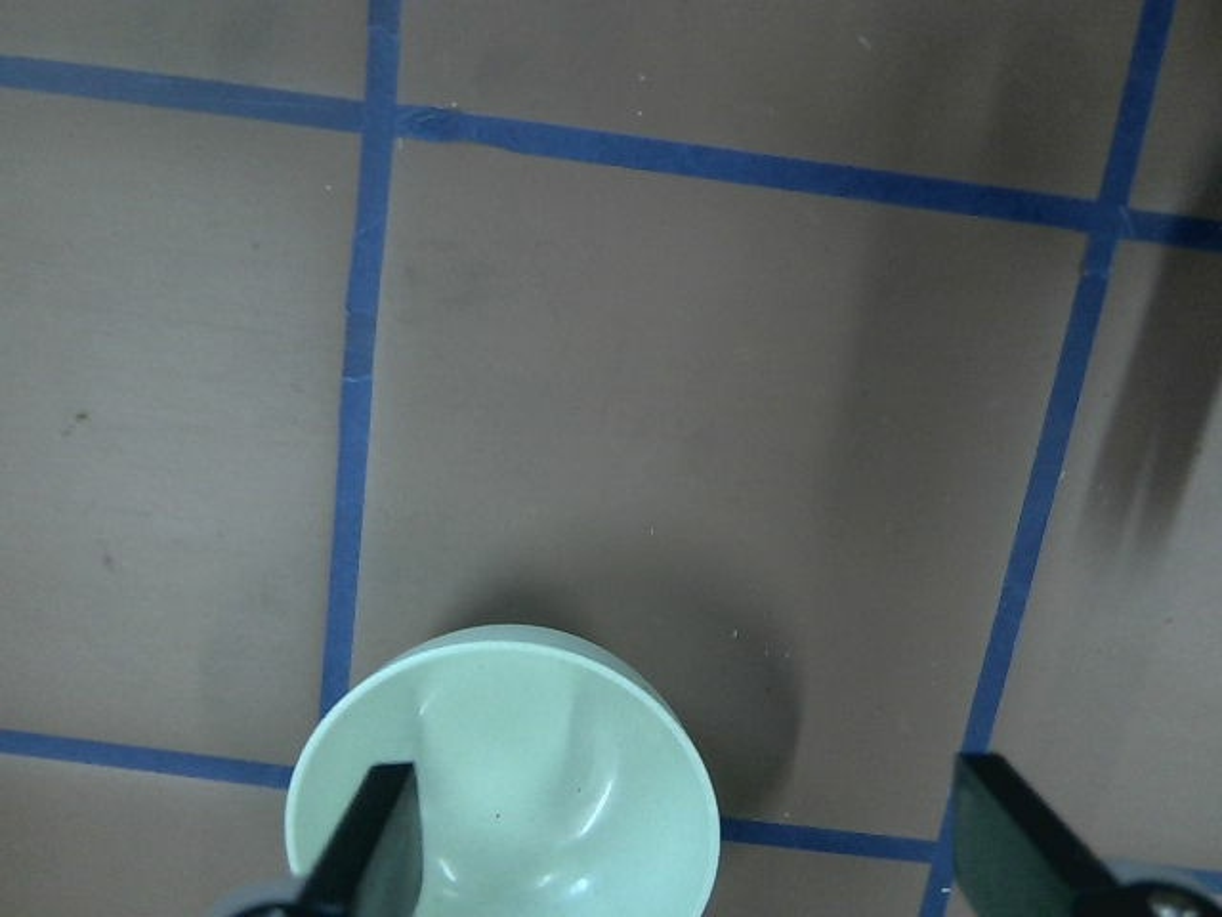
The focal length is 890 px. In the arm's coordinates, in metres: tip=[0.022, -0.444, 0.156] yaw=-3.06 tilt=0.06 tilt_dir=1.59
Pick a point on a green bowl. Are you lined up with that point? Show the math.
Green bowl: at (569, 803)
Going straight down, the gripper lands at: (651, 545)
Error right in the image ≈ -0.031 m
Error up in the image ≈ -0.098 m
Image right, in the arm's axes = (cos(yaw), sin(yaw)) = (cos(-3.06), sin(-3.06)) = (-0.997, -0.082)
Image up, in the arm's axes = (-sin(yaw), cos(yaw)) = (0.082, -0.997)
Move = error right × image right + error up × image up = -0.031 × (-0.997, -0.082) + (-0.098) × (0.082, -0.997) = (0.023, 0.100) m
Target = tip + move = (0.022, -0.444) + (0.023, 0.100) = (0.045, -0.344) m
Length of the move = √(0.023² + 0.100²) = 0.103 m
Lined up (within 0.02 m)? 0.103 ≥ 0.02, so no
